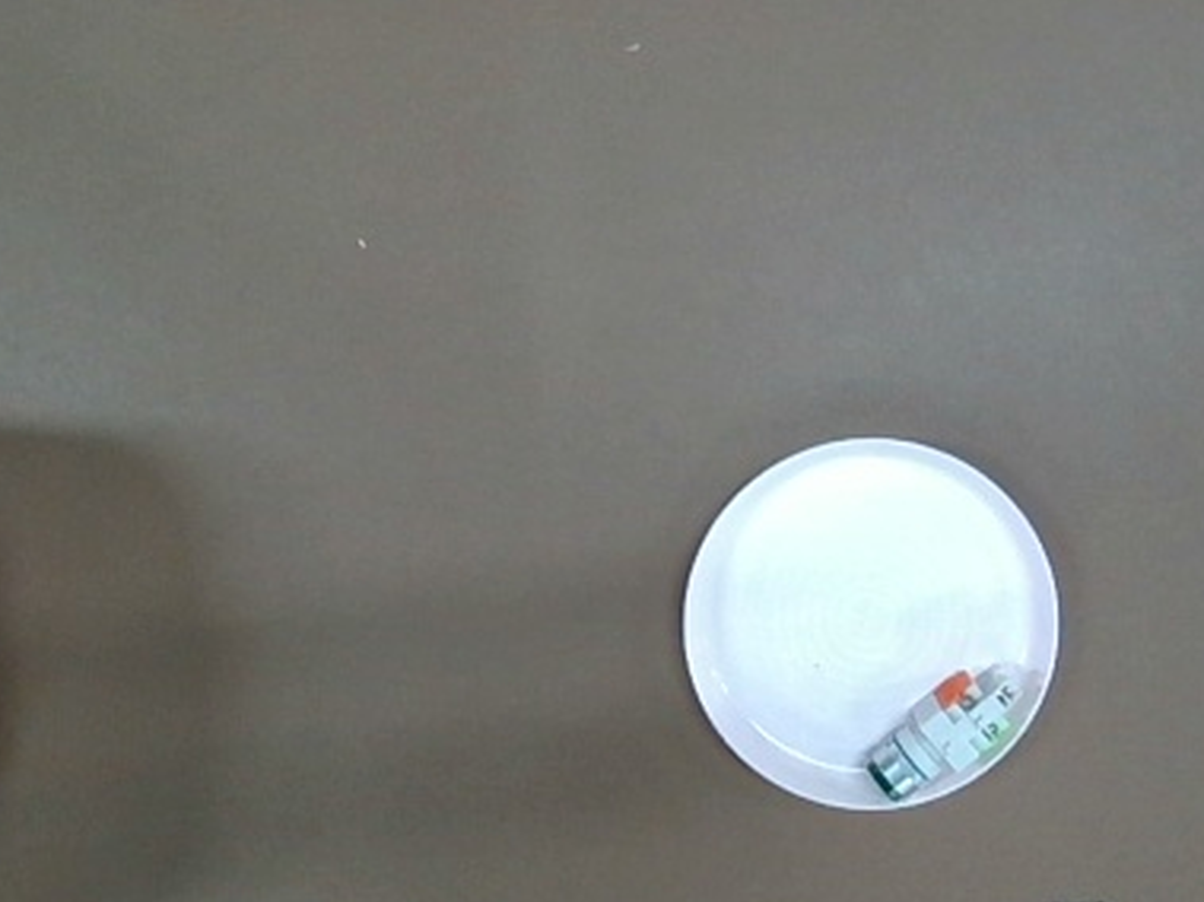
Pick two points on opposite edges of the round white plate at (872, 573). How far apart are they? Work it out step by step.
Real size ≈ 18.3 cm
Edge pixels: (684, 624), (1056, 624)
Apparent size = 1056 − 684 = 372 px
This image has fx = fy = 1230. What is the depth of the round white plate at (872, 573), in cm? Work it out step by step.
Distance = focal length × real size ÷ apparent size = 1230 × 18.3 ÷ 372 = 60.5 cm
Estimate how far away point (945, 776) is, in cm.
60.1
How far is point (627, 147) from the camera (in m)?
0.607
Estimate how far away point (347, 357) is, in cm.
61.7
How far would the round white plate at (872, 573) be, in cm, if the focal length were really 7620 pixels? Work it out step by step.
Distance = focal length × real size ÷ apparent size = 7620 × 18.3 ÷ 372 = 374.9 cm
